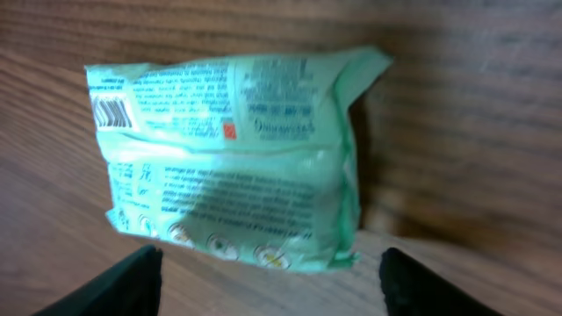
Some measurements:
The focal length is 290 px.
**Question:** Is the green packet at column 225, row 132 positioned less than 10 cm from the arm's fingertips?
**Answer:** yes

**Question:** Gripper needs to face the small barcode. What's the shift across and up/down (cm)?
**Answer:** left 6.7 cm and up 4.2 cm

**Question:** In the direction the gripper is pointing, how far off is the small barcode (cm)?
**Answer:** 3.7 cm

